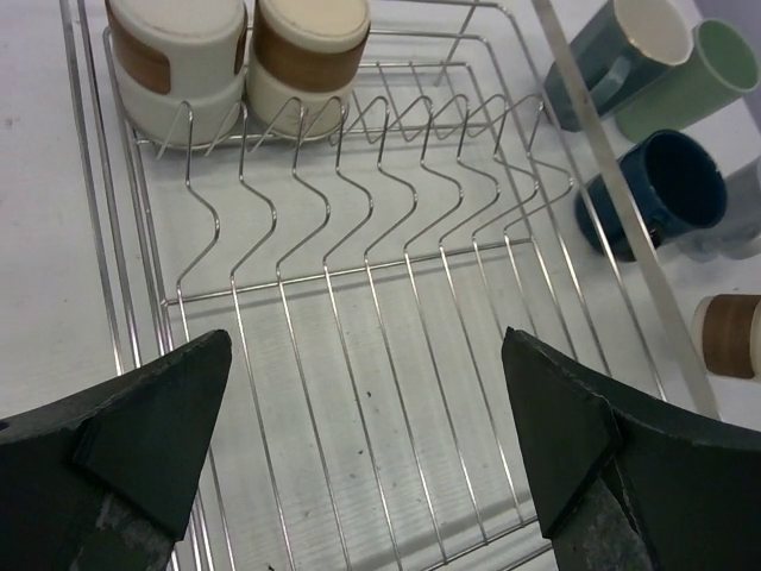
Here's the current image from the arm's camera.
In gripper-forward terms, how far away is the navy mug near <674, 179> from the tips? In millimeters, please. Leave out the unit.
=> 264
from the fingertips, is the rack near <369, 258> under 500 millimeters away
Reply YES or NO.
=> YES.
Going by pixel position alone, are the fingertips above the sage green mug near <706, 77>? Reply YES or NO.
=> NO.
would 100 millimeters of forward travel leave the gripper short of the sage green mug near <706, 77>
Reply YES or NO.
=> YES.
